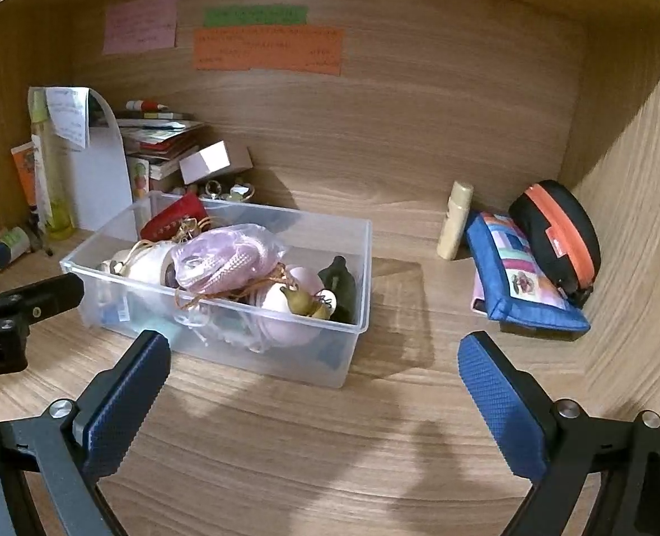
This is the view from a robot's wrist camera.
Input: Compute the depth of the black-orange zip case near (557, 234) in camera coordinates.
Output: 29.1 centimetres
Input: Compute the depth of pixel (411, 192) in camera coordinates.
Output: 44.6 centimetres
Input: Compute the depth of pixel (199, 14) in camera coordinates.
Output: 34.9 centimetres
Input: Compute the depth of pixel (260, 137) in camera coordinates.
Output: 43.8 centimetres
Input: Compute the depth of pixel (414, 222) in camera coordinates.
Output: 46.8 centimetres
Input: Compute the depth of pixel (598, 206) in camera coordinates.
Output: 29.1 centimetres
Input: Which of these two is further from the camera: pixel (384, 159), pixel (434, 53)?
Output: pixel (384, 159)
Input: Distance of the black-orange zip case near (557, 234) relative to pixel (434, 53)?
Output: 25.0 centimetres
